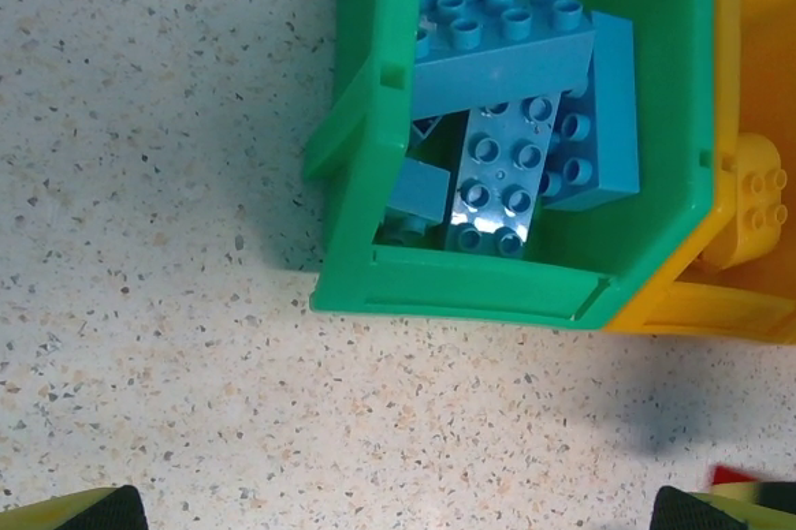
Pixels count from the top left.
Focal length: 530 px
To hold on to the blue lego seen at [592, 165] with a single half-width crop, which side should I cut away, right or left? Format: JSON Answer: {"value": "left"}
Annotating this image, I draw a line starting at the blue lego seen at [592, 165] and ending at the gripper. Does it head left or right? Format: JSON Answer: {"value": "left"}
